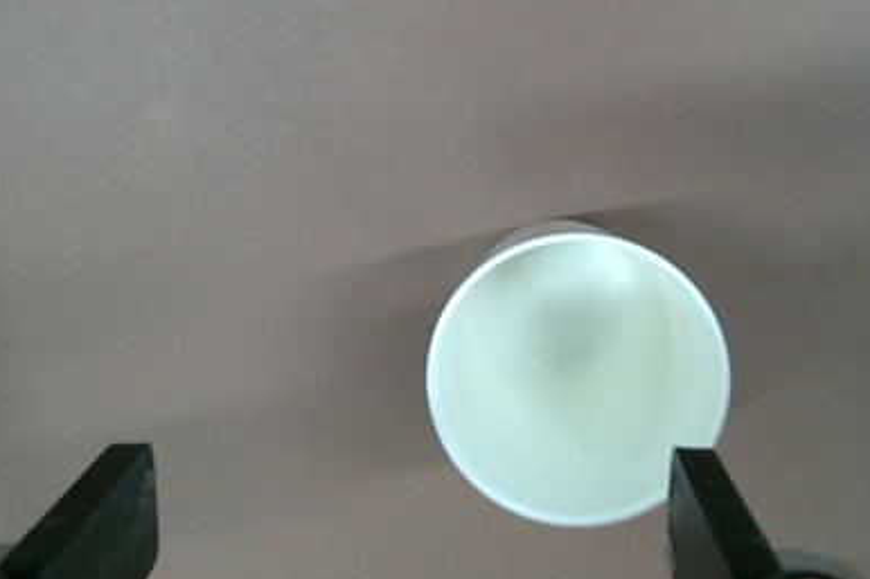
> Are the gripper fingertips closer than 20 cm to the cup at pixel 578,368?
yes
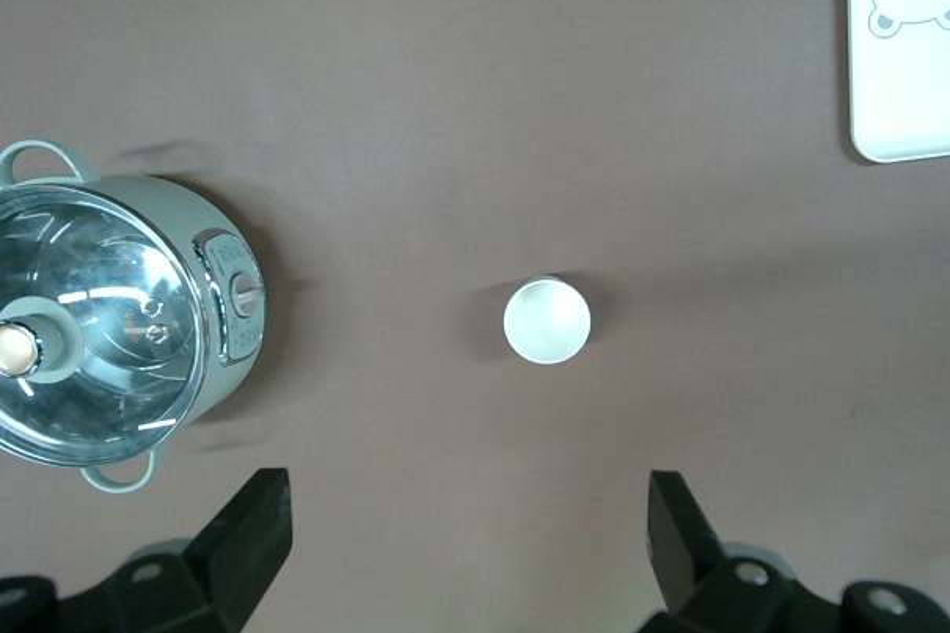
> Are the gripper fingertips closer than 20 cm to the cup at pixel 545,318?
no
